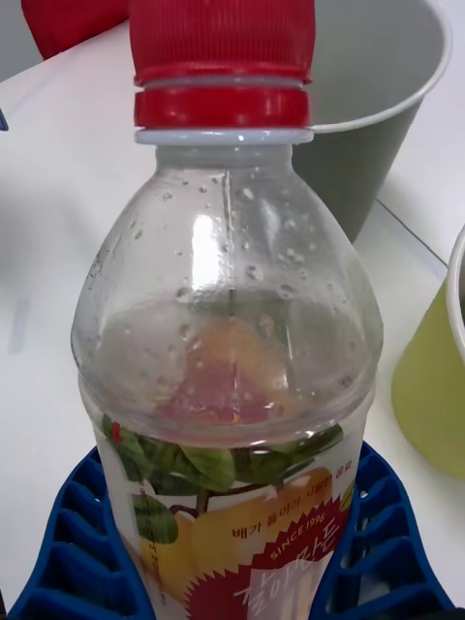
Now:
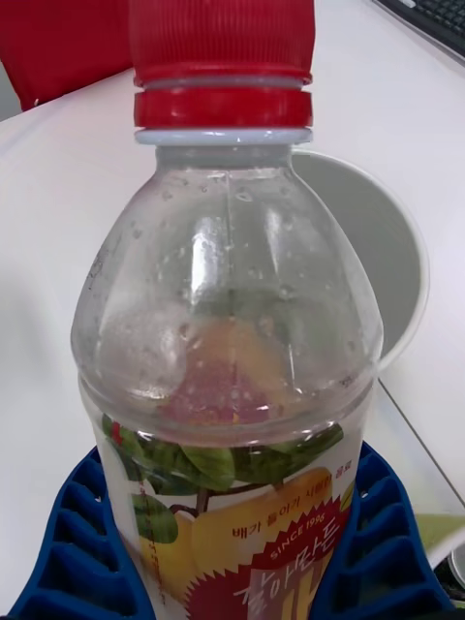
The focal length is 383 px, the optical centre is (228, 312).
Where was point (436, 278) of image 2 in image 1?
[451, 139]
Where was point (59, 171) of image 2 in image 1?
[87, 101]
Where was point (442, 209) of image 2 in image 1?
[449, 84]
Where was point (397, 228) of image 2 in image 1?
[417, 16]
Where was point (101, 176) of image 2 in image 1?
[126, 100]
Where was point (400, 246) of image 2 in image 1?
[421, 32]
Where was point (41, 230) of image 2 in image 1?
[75, 148]
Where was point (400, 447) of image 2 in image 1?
[437, 280]
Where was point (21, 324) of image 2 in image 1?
[67, 222]
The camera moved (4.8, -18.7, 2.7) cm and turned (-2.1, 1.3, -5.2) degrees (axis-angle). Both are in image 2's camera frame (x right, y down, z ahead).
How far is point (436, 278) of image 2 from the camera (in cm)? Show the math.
Match in image 1: (451, 139)
Lens distortion: small
Corrected for the turn = (451, 139) rotated by (2.1, -1.3, 5.2) degrees = (458, 145)
Parallax in y = 145 − 278 = -133 px
Pixels from centre = 145 − 312 = -167 px
Depth = (focal length × move down − pixels from centre × move ahead) ÷ parallax = (383 × (-18.7) − (-167) × 2.7) ÷ (-133) = (-7162.1 − (-450.9)) ÷ (-133) = -6711.2 ÷ (-133) = 50.5 cm
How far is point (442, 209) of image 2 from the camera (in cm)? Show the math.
Match in image 1: (449, 84)
Lens distortion: too large to triangulate
Depth ≈ 53.1 cm
